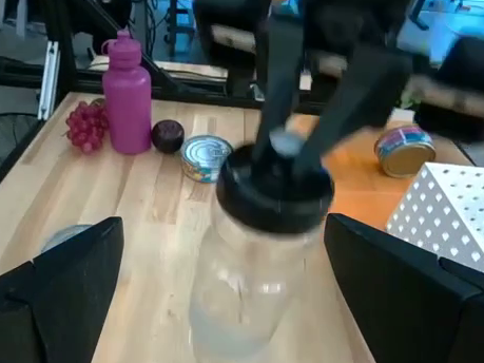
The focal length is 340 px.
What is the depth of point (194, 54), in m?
2.86
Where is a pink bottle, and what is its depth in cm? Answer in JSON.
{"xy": [128, 87], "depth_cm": 50.4}
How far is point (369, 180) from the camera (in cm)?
57.0
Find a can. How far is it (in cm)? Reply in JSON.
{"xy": [207, 150], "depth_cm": 55.1}
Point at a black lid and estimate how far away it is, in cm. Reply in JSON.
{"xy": [279, 204], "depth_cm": 17.8}
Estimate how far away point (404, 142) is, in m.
0.54
